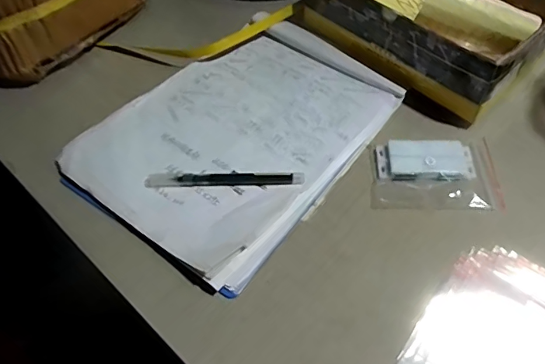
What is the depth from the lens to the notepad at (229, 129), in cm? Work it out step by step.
Opposite edges: (311, 33), (136, 235)
Actual size parallel to the image plane ~ 26.9 cm
Apparent size = sqrt((311 - 136)**2 + (235 - 33)**2) = 267 px
Focal length ~ 460 px
Depth = focal length * actual size / apparent size = 460 * 26.9 / 267 = 46.3 cm
